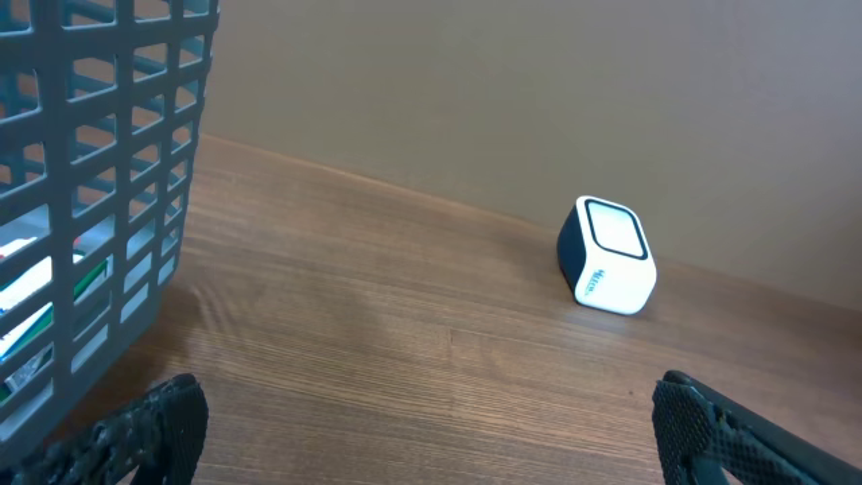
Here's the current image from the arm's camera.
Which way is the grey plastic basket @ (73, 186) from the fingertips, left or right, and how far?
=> Close to 13 cm to the left.
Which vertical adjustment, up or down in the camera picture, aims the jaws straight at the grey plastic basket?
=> Go up to aim at the grey plastic basket.
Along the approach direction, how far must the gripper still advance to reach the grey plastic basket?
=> Roughly 8 cm.
